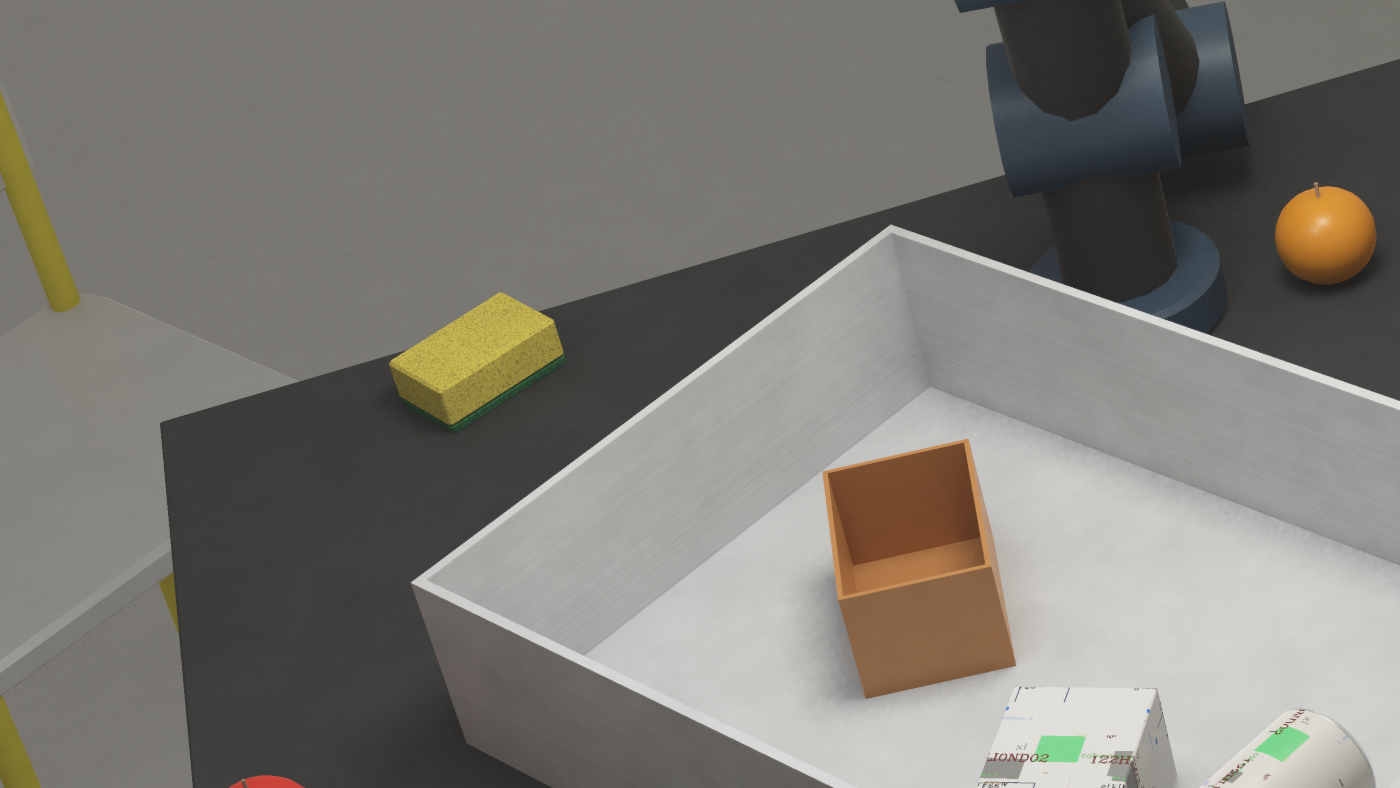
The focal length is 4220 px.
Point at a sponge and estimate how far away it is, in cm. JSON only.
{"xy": [477, 362], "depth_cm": 273.4}
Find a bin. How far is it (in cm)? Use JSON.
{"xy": [911, 542], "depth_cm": 249.8}
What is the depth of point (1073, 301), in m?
2.48
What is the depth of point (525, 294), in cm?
455.2
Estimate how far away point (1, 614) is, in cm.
344.8
